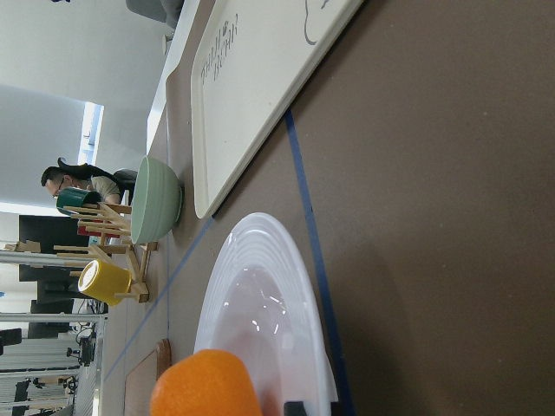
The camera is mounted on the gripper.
Of the yellow cup and the orange @ <209, 383>, is the yellow cup the one that isn't nearer the camera?
Answer:
yes
For the yellow cup to come early in a sideways sweep across the picture, which side should the sweep start on, right or left?
Answer:
left
If the yellow cup gets picked up only if it is not closer to the camera than the orange @ <209, 383>, does the yellow cup get picked up?
Answer:
yes
Listing them right to left as the camera sees them, which should I name first, the yellow cup or the orange @ <209, 383>?
Answer:
the orange
